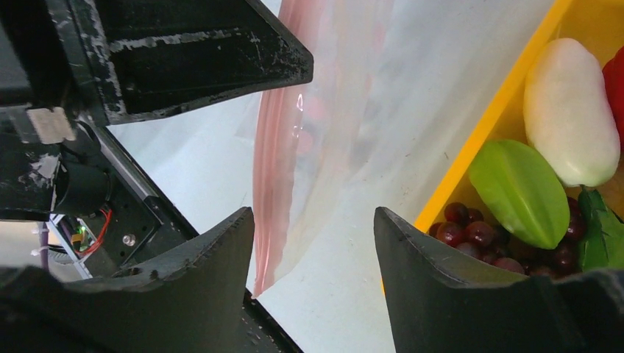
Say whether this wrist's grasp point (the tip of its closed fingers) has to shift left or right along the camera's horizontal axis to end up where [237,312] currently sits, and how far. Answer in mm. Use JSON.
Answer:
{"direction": "left", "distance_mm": 28}

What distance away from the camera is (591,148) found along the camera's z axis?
0.243m

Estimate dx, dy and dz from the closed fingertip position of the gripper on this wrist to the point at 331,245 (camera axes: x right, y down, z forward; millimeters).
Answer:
(18, 53, 180)

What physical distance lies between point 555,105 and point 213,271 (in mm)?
295

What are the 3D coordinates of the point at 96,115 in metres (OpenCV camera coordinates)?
(-0.066, -0.019, 0.095)

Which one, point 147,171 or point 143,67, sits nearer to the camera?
point 143,67

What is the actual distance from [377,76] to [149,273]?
328mm

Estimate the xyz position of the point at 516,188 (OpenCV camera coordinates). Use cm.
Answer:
(15.6, 0.8, 24.4)

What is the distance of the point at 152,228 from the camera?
369 millimetres

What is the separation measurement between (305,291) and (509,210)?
8.03 inches

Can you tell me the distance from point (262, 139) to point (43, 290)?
0.116m

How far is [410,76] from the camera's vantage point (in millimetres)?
342

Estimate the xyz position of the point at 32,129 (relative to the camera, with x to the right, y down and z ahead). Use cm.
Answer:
(-7.0, -1.2, 7.8)

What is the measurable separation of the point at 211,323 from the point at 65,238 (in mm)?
434

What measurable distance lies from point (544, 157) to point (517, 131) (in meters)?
0.042

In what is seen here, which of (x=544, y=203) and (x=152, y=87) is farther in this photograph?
(x=544, y=203)

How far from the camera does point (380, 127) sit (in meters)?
0.340

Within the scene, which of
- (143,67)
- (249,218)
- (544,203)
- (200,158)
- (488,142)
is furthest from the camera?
(200,158)

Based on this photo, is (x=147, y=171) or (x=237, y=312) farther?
(x=147, y=171)

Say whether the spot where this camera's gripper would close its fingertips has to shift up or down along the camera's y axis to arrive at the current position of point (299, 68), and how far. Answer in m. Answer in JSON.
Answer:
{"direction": "up", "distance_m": 0.064}

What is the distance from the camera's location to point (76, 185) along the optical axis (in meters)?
0.344

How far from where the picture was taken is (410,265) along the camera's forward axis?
90mm

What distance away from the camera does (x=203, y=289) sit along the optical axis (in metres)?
0.079

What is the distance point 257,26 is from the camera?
0.118m

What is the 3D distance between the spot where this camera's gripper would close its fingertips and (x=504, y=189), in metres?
0.185

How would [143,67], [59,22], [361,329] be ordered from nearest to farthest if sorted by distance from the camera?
[59,22], [143,67], [361,329]

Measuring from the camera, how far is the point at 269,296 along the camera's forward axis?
1.097ft
